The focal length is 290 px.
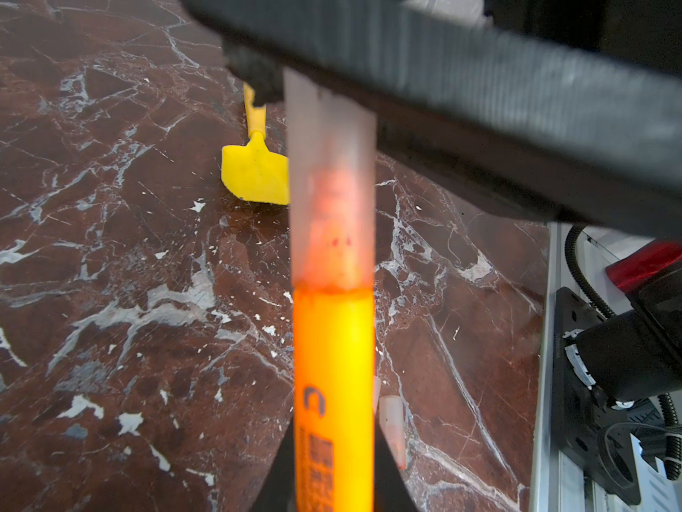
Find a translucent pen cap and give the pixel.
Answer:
(329, 185)

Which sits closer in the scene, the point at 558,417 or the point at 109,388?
the point at 109,388

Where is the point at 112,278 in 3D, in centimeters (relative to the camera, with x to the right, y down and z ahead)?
(-13.9, 1.3, 17.1)

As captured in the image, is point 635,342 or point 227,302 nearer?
point 227,302

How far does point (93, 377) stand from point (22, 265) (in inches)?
2.97

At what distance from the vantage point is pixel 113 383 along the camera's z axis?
14.4 centimetres

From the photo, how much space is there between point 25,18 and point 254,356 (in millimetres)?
377

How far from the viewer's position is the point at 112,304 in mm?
163

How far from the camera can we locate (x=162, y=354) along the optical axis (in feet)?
0.523

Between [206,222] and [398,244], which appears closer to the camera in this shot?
[206,222]

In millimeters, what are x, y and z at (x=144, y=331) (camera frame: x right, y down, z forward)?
(-113, 40, 162)

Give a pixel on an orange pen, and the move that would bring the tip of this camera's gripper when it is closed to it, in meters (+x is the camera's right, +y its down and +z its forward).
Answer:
(333, 376), offset (0.001, -0.032, -0.047)

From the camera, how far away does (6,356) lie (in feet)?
0.439

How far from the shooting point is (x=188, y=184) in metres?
0.233

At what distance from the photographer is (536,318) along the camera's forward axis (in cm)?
31.9

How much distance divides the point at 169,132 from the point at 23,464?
0.765 ft

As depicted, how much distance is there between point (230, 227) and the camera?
0.740 feet

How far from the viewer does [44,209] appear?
17.7cm

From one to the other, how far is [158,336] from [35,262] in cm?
8.0
